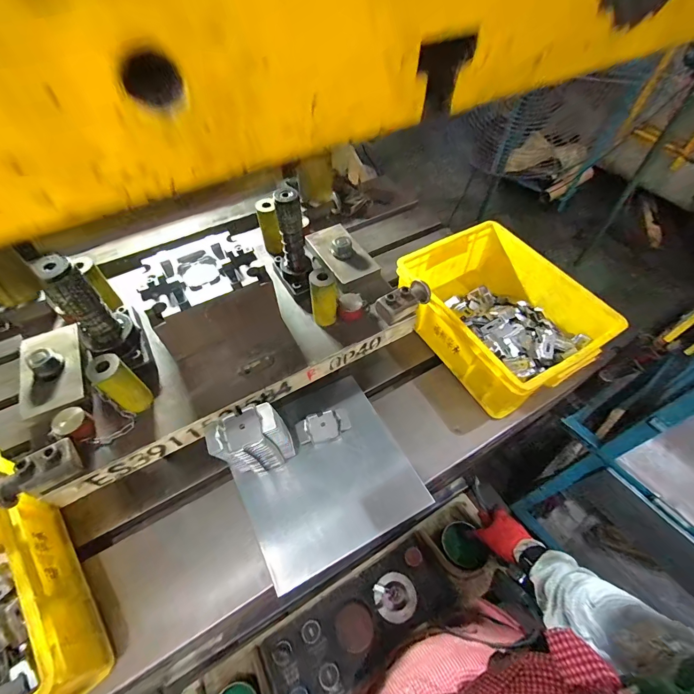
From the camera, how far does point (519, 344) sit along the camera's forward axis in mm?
648

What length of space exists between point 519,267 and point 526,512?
1086mm

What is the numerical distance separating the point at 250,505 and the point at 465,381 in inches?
16.90

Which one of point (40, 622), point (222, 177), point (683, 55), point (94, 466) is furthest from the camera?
point (683, 55)

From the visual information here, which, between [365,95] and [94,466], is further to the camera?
[94,466]

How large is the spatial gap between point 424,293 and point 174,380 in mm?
429

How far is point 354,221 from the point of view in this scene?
100.0 cm

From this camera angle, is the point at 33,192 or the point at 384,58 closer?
the point at 33,192

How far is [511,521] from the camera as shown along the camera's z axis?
0.595 metres

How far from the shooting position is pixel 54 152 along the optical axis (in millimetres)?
137

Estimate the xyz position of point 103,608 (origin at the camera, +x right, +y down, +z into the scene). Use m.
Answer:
(-0.330, 0.355, 0.481)

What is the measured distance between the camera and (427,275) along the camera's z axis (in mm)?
796

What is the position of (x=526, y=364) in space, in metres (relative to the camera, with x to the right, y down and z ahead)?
(0.309, 0.030, 0.614)

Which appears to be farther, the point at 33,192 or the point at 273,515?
the point at 273,515

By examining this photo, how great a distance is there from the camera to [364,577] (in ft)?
2.016

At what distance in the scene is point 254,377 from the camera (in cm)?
55.7

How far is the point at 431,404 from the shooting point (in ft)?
2.162

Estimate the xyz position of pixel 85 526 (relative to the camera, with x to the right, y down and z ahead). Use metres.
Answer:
(-0.404, 0.277, 0.549)

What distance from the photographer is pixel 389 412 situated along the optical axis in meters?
0.657

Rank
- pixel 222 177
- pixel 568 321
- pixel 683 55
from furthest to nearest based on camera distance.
pixel 683 55 → pixel 568 321 → pixel 222 177

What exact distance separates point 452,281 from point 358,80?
2.300 feet

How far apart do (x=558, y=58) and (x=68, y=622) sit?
73.8 cm

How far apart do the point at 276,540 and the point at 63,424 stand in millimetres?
333
